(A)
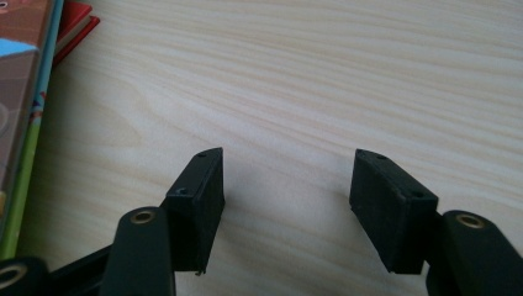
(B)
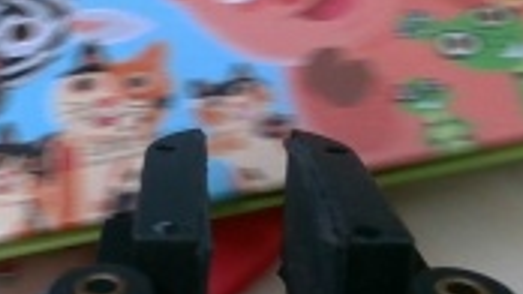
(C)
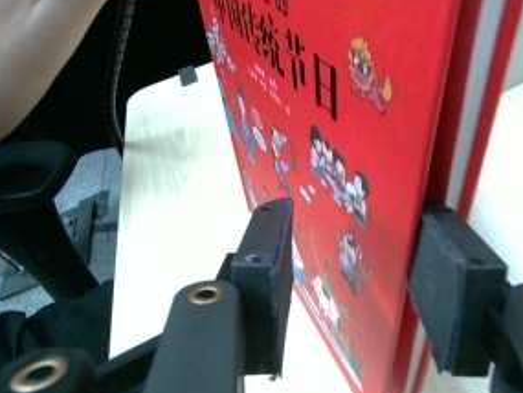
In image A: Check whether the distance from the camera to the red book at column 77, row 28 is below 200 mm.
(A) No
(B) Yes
(B) Yes
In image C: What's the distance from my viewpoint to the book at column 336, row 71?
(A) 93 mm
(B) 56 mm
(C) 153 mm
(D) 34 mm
(A) 93 mm
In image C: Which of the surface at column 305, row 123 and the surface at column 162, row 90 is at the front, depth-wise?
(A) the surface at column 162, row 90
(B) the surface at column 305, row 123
(B) the surface at column 305, row 123
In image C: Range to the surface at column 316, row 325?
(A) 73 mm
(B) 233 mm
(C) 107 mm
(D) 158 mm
(B) 233 mm
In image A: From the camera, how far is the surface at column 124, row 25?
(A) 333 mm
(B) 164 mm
(B) 164 mm
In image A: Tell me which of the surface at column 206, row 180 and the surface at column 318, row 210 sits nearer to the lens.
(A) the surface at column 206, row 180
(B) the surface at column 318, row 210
(A) the surface at column 206, row 180
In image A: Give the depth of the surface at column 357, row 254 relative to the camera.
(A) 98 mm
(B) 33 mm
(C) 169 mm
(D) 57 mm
(A) 98 mm
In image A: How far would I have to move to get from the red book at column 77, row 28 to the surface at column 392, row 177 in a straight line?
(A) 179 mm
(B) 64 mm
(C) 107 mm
(A) 179 mm
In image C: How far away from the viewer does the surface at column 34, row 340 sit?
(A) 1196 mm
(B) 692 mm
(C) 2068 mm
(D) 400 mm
(D) 400 mm
